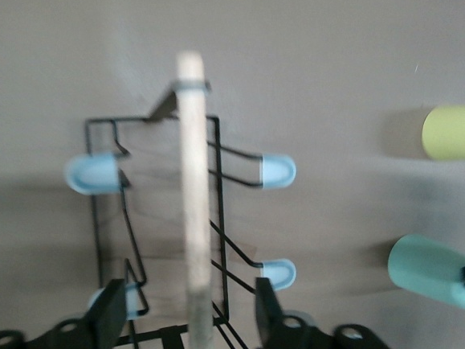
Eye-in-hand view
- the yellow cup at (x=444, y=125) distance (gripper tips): 40.5 centimeters.
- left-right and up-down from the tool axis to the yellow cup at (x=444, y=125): Right: 30.9 centimeters, then up: 10.3 centimeters.
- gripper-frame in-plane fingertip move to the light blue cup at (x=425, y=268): Right: 27.0 centimeters, then down: 7.1 centimeters.
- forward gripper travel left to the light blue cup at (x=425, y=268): 20.4 centimeters.
